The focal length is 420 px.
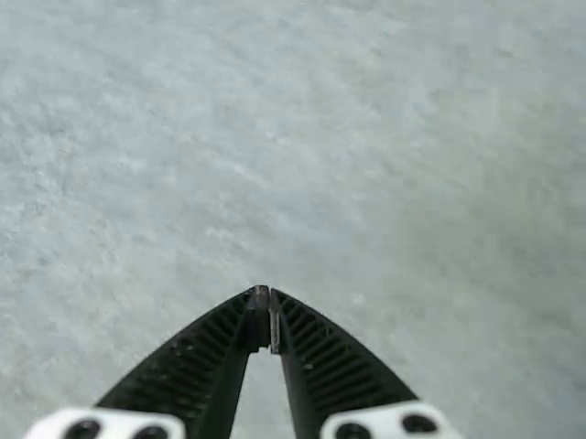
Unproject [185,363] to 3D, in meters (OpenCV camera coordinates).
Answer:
(-0.021, 0.033, 0.092)

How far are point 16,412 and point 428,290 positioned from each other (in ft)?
0.913

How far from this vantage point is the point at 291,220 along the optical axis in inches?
10.14

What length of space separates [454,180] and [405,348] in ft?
0.341

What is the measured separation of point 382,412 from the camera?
0.075m

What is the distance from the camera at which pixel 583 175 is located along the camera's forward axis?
23.9 centimetres

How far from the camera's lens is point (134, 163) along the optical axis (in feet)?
0.882

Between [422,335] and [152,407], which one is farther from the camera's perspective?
[422,335]

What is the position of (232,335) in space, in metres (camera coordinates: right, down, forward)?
(-0.013, 0.030, 0.105)

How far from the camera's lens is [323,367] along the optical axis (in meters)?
0.091

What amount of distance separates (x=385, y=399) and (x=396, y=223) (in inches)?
7.03

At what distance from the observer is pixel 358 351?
0.311 ft

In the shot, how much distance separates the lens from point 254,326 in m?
0.117

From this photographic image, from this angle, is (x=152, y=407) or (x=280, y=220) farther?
(x=280, y=220)

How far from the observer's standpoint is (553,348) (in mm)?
240

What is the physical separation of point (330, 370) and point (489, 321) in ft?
0.628

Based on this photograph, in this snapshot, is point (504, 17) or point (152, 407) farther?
point (504, 17)

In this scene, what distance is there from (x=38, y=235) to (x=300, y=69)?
0.201 m

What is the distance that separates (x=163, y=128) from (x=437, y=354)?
0.714 feet

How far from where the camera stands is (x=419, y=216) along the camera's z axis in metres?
0.249

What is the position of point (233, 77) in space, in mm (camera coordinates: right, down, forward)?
(-31, -87, 263)
